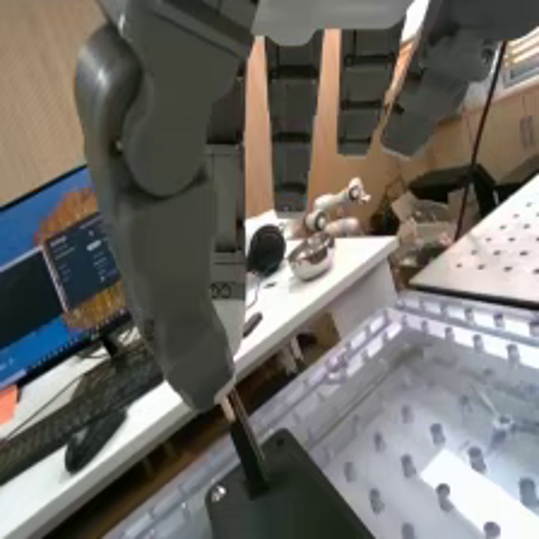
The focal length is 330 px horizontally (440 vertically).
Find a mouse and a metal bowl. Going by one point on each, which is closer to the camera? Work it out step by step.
Mouse: pixel (83, 446), depth ≈ 52.2 cm
Metal bowl: pixel (311, 258), depth ≈ 72.1 cm
Compare the depths: 52.2 < 72.1
Answer: mouse
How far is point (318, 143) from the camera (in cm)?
283.2
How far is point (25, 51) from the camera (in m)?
2.19
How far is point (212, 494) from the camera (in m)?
0.23
